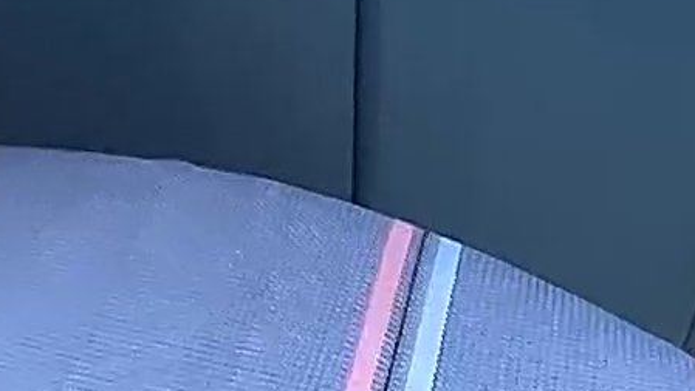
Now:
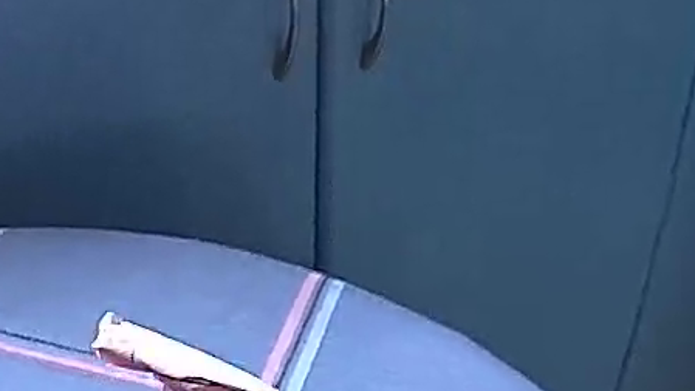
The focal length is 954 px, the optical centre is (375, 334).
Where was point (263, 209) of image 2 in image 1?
[285, 65]
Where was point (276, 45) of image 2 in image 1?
out of view
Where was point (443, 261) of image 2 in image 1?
[520, 137]
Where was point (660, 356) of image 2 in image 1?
out of view
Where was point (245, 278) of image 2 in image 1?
[268, 228]
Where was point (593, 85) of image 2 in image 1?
out of view
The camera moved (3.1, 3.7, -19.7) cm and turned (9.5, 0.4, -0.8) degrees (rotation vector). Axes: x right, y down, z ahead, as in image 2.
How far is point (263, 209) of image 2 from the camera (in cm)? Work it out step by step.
Match in image 1: (285, 65)
Lens distortion: too large to triangulate
Estimated depth ≈ 67.3 cm
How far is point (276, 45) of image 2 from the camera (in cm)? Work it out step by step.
Match in image 1: out of view, so can't triangulate
Estimated depth ≈ 59.8 cm
